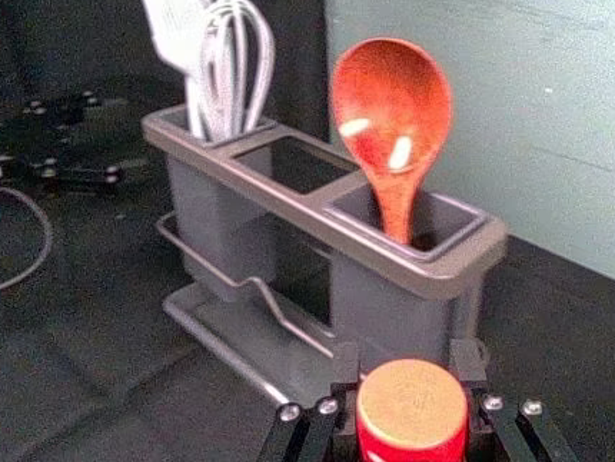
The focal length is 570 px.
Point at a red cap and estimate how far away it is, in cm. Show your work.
Position in the image: (414, 416)
Edges: (356, 418), (469, 418)
Size in pixels = 469 - 356 = 113 px
Actual size ~ 2.6 cm
Distance from the camera = focal length * actual size / size in pixels = 570 * 2.6 / 113 = 13.1 cm
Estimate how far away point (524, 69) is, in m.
0.796
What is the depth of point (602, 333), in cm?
41.8
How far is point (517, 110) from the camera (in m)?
0.826
